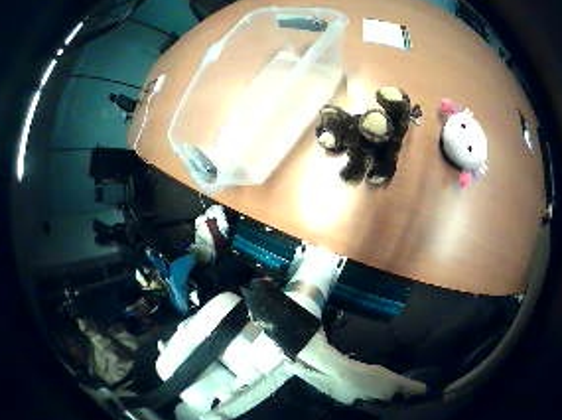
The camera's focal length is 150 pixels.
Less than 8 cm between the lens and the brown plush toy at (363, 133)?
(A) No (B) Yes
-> (A) No
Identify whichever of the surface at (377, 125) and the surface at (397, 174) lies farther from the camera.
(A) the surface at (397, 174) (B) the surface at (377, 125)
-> (A) the surface at (397, 174)
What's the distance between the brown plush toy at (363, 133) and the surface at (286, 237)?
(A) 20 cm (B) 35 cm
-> (B) 35 cm
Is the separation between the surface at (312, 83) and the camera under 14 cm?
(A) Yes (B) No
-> (B) No
